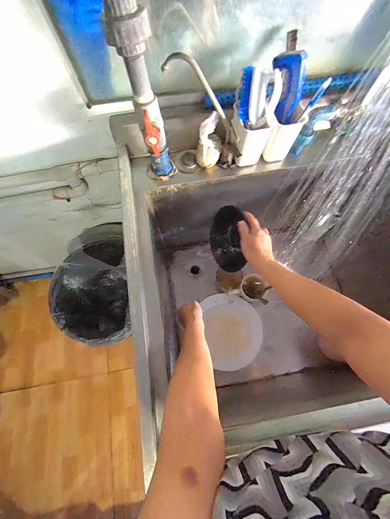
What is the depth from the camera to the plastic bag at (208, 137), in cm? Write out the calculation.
Opposite edges: (214, 111), (206, 169)
True size parallel to the image plane ≈ 12.9 cm
Apparent size = √((214 - 206)² + (169 - 111)²) = 59 px
Focal length ≈ 240 px
Depth = focal length · true size / apparent size = 240 · 12.9 / 59 = 52.5 cm
